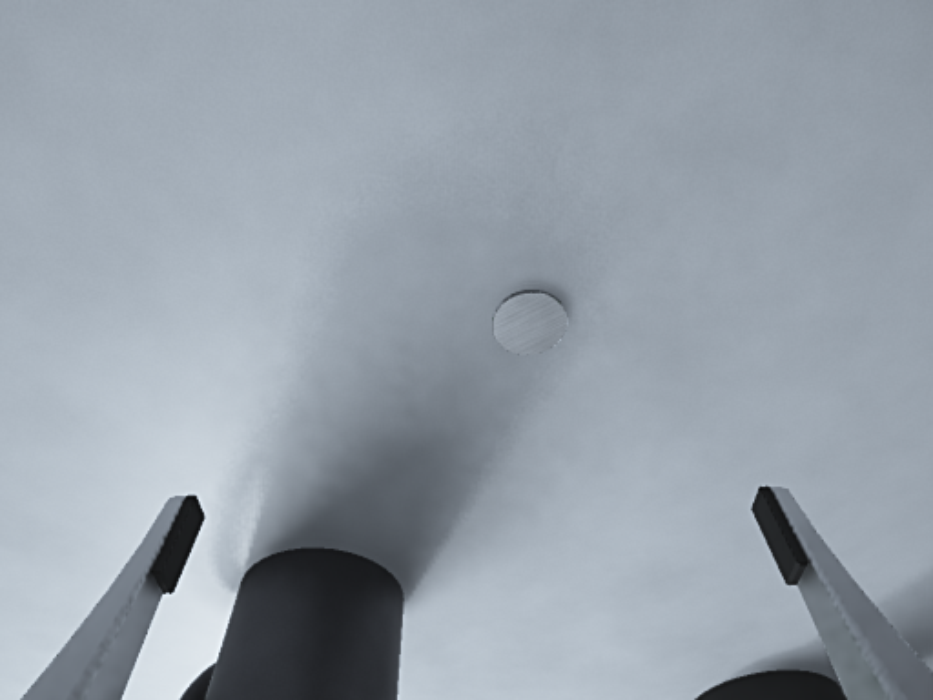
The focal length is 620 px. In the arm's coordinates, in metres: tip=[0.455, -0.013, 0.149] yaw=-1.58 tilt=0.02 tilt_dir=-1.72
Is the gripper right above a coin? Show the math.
Coin: pixel (529, 321)
Going straight down, the gripper lands at: (467, 266)
Error right in the picture ≈ 0.020 m
Error up in the picture ≈ -0.020 m
Picture right, in the arm's axes = (cos(yaw), sin(yaw)) = (cos(-1.58), sin(-1.58)) = (-0.009, -1.000)
Picture up, in the arm's axes = (-sin(yaw), cos(yaw)) = (1.000, -0.009)
Move = error right · picture right + error up · picture up = 0.020 · (-0.009, -1.000) + (-0.020) · (1.000, -0.009) = (-0.020, -0.020) m
Target = tip + move = (0.455, -0.013) + (-0.020, -0.020) = (0.435, -0.033) m
Distance to move = √((-0.020)² + (-0.020)²) = 0.028 m
Lined up (within 0.02 m)? 0.028 ≥ 0.02, so no
